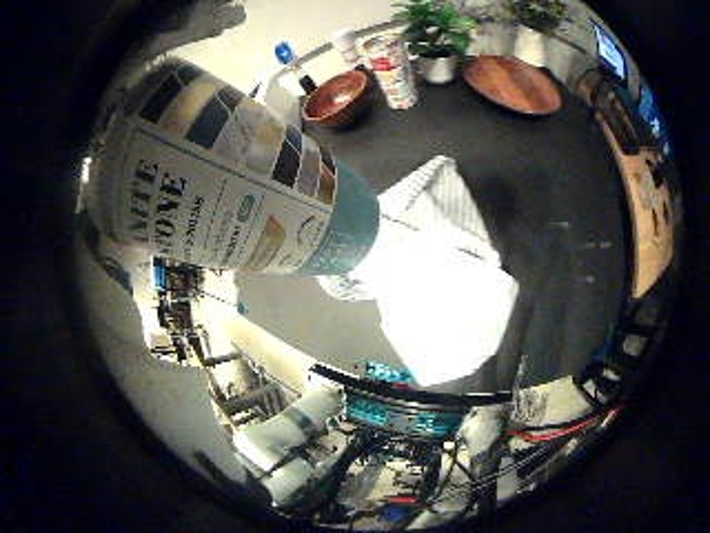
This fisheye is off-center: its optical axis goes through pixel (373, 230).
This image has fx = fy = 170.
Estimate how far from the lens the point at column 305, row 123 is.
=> About 497 mm.
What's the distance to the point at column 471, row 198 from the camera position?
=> About 256 mm.
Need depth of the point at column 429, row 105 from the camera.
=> About 344 mm.
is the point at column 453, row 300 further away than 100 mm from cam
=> Yep.
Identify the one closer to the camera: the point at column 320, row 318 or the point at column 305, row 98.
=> The point at column 320, row 318.
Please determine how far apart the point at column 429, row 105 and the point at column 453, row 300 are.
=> About 419 mm.
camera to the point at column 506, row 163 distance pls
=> About 258 mm.
